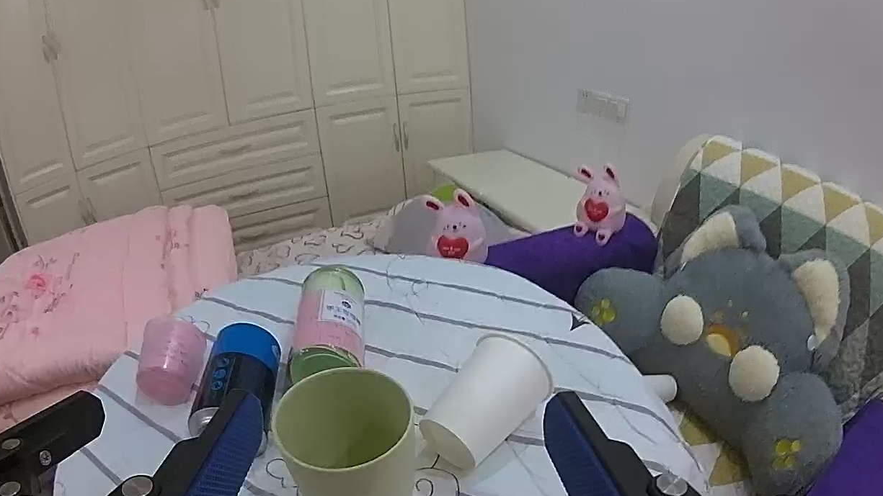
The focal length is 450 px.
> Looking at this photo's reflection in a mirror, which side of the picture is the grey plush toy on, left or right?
left
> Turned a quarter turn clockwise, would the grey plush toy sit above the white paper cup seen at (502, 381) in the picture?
no
